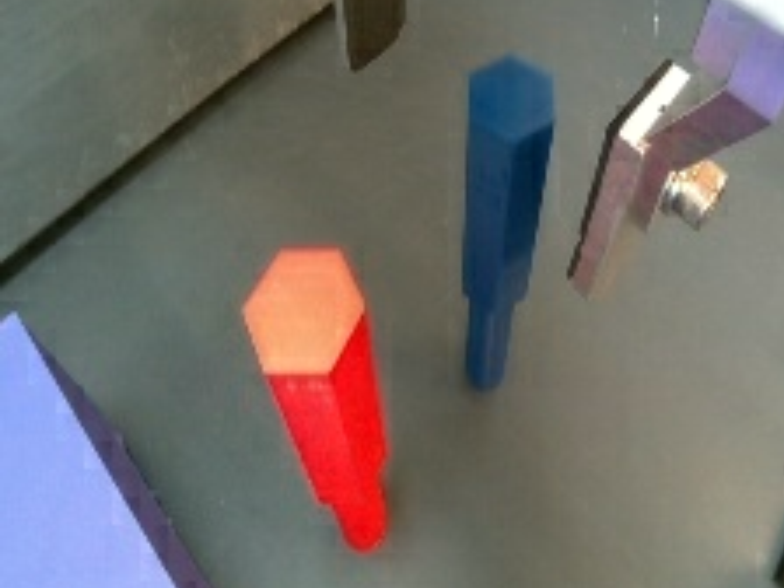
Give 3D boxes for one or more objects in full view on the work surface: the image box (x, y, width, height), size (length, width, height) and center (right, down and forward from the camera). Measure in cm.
- red hexagonal peg: [245, 248, 143, 302]; [2.1, 1.9, 10.0]; [-1.2, 2.7, 14.4] cm

